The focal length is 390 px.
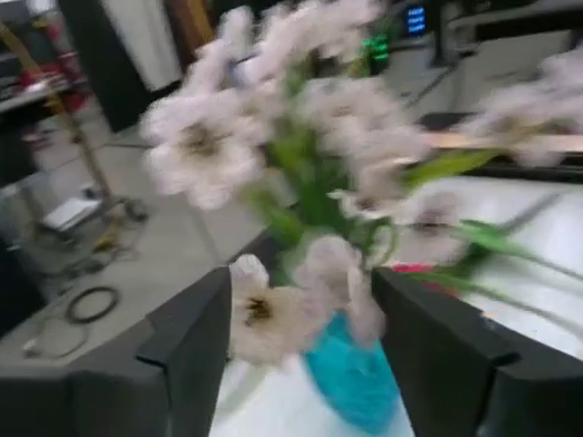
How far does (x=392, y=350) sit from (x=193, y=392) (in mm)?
49

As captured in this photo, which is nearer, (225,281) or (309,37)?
(225,281)

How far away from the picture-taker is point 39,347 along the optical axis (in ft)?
6.47

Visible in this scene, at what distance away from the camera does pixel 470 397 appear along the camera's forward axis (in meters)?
0.07

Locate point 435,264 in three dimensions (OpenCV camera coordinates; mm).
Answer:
(169, 54, 473)

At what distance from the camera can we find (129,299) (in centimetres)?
216.7

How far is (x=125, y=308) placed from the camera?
209.2 centimetres

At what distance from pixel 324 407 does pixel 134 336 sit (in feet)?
1.06

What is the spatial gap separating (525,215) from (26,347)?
7.767ft

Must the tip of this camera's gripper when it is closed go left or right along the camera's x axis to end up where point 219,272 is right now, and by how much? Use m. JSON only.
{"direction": "left", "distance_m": 0.022}

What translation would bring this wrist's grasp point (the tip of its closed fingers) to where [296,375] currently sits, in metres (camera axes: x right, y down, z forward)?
(0.001, 0.134, 0.274)

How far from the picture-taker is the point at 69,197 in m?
3.19

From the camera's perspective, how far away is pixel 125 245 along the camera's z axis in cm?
273.7

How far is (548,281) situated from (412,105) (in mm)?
3066

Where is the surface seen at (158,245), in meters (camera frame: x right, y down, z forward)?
(-0.907, 0.186, 2.625)

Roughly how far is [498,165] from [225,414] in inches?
21.12

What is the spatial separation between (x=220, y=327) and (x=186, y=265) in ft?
7.67

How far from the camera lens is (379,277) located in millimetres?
105

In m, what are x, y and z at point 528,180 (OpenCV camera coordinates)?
(0.346, -0.056, 0.593)

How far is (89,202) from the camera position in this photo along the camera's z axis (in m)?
3.09

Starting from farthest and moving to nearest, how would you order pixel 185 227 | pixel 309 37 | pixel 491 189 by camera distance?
pixel 185 227, pixel 491 189, pixel 309 37

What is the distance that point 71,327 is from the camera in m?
2.06

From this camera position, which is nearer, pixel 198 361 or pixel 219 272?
pixel 198 361

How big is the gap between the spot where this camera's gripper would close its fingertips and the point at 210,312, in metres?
0.04

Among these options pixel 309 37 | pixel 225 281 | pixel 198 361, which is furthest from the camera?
pixel 309 37

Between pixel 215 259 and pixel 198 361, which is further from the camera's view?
pixel 215 259

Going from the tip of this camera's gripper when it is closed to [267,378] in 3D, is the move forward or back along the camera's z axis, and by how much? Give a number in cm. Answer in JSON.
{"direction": "forward", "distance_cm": 27.7}
